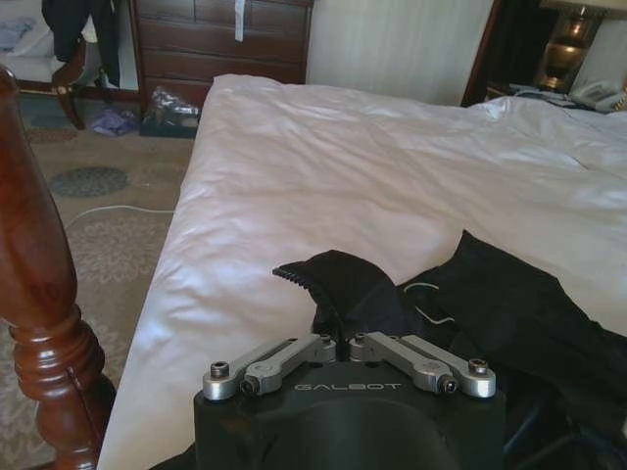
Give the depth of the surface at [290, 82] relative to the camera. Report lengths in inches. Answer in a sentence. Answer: In camera coordinates, the surface at [290, 82] has a depth of 111.0 inches.
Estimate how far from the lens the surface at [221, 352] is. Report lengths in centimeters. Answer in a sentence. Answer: The depth of the surface at [221, 352] is 37.4 centimeters.
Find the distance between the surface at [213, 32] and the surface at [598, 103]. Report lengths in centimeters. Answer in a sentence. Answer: In the real scene, the surface at [213, 32] and the surface at [598, 103] are separated by 232.0 centimeters, point to point.
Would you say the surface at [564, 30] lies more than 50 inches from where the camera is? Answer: yes
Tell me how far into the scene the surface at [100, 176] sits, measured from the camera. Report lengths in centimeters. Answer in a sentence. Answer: The distance between the lens and the surface at [100, 176] is 197.6 centimeters.
